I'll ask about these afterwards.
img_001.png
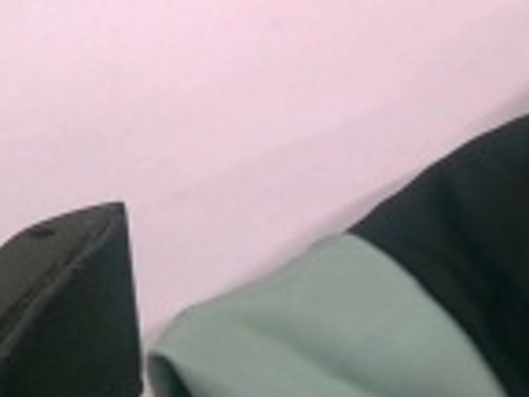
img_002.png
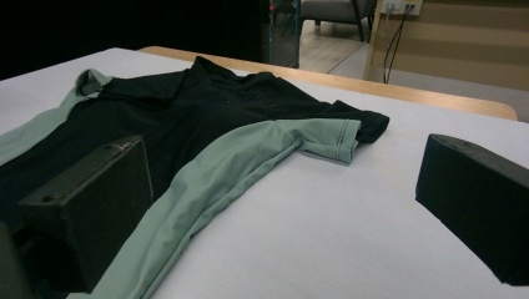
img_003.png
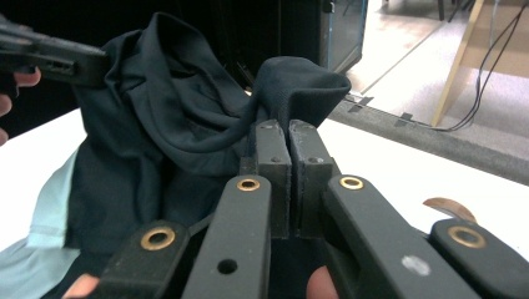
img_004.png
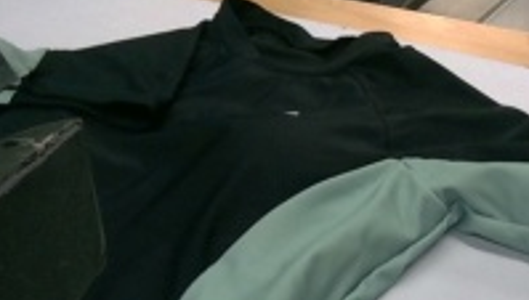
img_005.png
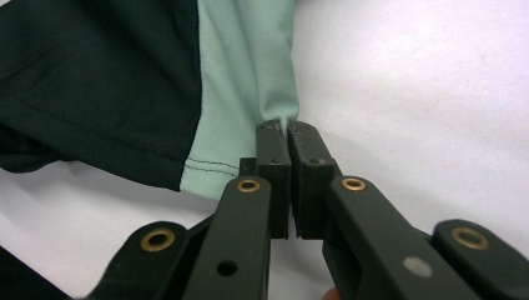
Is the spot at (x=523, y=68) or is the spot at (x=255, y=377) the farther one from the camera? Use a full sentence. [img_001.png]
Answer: In terms of distance to the camera, between the spot at (x=523, y=68) and the spot at (x=255, y=377) the larger belongs to the spot at (x=523, y=68).
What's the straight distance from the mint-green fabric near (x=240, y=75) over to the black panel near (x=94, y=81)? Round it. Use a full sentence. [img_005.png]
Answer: The direct distance between the mint-green fabric near (x=240, y=75) and the black panel near (x=94, y=81) works out to 0.08 metres.
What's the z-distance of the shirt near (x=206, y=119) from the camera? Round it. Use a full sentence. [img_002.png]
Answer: Looking through the camera, the shirt near (x=206, y=119) is about 0.29 metres away.
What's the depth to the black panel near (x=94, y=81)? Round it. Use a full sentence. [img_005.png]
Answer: The black panel near (x=94, y=81) sits 0.14 metres from the camera.
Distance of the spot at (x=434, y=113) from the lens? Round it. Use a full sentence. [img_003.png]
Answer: Seen from the camera, the spot at (x=434, y=113) lies at a depth of 1.39 metres.
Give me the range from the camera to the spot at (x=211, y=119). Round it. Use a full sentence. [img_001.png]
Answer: The camera is separated from the spot at (x=211, y=119) by 0.28 metres.
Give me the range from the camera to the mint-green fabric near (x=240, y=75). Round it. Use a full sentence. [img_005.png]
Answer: The mint-green fabric near (x=240, y=75) is at a depth of 0.13 metres.
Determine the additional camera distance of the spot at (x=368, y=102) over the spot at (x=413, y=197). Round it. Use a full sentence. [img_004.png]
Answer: Behind the spot at (x=413, y=197), at a greater camera distance, sits the spot at (x=368, y=102), by 0.09 metres.
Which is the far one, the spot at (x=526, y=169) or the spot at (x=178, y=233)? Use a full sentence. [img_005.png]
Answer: Out of the spot at (x=526, y=169) and the spot at (x=178, y=233), the one further from the camera is the spot at (x=526, y=169).
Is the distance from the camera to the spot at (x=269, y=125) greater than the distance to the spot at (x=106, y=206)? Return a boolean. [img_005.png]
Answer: false
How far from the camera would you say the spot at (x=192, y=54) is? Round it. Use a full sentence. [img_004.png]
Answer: The spot at (x=192, y=54) has a depth from the camera of 0.44 metres.
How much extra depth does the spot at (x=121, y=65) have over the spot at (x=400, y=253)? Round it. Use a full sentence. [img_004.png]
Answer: How much farther the spot at (x=121, y=65) is than the spot at (x=400, y=253) from the camera: 0.15 metres.
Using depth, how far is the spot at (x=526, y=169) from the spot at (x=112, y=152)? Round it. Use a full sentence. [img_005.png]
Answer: Taking depth into account, the spot at (x=526, y=169) and the spot at (x=112, y=152) are 0.16 metres apart.
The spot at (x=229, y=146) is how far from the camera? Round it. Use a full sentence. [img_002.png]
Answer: The spot at (x=229, y=146) sits 0.27 metres from the camera.
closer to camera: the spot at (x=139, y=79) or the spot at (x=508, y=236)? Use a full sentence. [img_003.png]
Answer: Out of the spot at (x=139, y=79) and the spot at (x=508, y=236), closest to the camera is the spot at (x=139, y=79).
